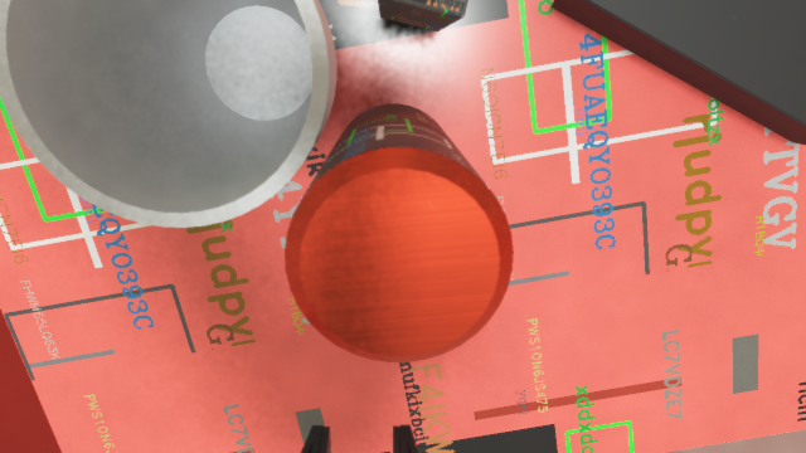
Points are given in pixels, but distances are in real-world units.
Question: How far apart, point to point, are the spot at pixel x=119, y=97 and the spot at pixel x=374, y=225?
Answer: roughly 4.3 in

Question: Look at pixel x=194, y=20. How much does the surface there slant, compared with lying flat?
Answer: roughly 79 deg

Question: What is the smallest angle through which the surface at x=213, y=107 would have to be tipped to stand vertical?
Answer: roughly 12 deg

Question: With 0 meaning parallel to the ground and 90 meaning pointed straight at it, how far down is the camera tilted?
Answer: roughly 73 deg

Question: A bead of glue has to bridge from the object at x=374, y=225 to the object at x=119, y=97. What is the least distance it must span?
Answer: roughly 0.2 in

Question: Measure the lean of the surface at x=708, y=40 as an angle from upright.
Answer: roughly 90 deg

